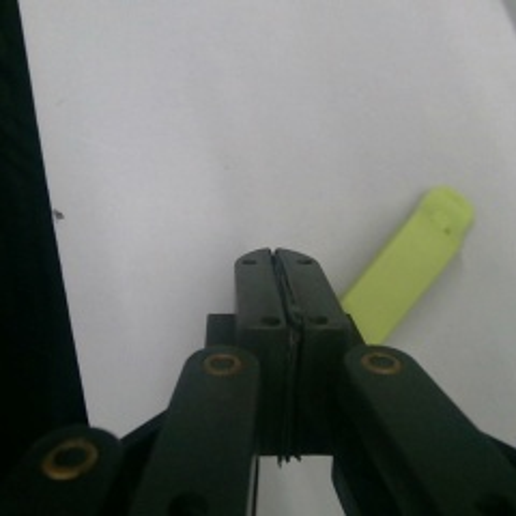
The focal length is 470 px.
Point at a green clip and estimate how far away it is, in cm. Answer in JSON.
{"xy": [407, 265], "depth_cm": 11.8}
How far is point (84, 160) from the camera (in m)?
0.133
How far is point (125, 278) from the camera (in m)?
0.125
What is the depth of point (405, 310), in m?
0.116
